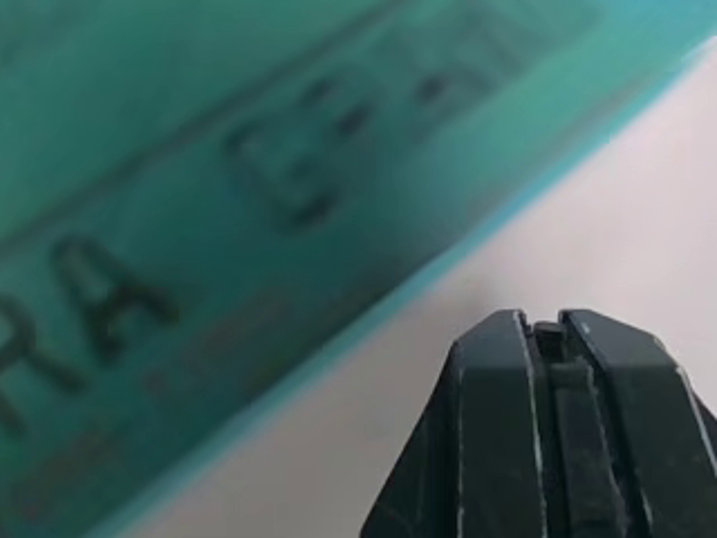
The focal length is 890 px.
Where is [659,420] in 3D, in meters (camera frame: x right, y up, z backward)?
(0.024, -0.012, -0.068)

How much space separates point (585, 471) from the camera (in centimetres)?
6.5

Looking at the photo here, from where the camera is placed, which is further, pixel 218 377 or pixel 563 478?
pixel 218 377

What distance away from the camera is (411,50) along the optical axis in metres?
0.110

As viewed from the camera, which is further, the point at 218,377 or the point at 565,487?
the point at 218,377

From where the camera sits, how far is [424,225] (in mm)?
104

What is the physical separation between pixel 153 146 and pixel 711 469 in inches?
2.77

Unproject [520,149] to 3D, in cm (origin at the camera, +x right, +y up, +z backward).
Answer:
(2.0, 1.5, -10.8)

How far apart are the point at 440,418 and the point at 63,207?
52 mm

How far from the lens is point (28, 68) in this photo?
4.22 inches

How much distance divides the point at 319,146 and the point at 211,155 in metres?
0.012

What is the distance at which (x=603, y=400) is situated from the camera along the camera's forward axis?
0.237ft

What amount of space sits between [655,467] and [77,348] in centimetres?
6.2

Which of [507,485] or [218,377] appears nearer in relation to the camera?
[507,485]

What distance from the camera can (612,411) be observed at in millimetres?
70

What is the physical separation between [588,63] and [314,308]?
48mm

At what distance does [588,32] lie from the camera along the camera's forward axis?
0.114 m

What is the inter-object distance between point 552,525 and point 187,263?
0.176 ft

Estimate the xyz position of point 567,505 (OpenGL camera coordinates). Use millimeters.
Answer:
(15, -17, -63)

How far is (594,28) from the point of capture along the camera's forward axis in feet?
0.374

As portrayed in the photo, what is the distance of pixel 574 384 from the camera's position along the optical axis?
0.073 m
